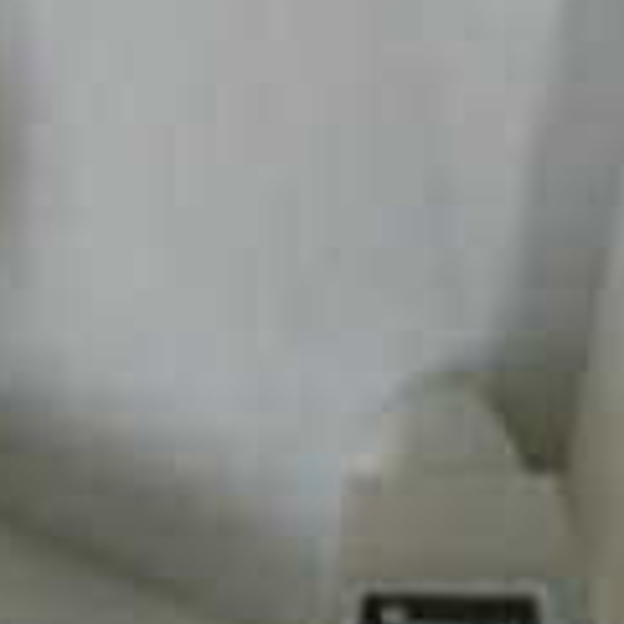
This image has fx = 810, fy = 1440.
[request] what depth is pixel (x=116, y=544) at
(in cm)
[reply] Estimated at 15 cm.
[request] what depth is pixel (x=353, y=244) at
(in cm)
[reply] Estimated at 14 cm.
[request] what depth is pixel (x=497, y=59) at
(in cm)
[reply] Estimated at 13 cm.
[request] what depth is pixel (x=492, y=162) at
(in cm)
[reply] Estimated at 14 cm.
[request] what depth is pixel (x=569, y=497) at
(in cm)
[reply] Estimated at 14 cm.
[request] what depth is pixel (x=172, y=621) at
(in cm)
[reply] Estimated at 14 cm.
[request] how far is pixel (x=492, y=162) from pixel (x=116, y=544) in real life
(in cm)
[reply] Estimated: 8 cm.
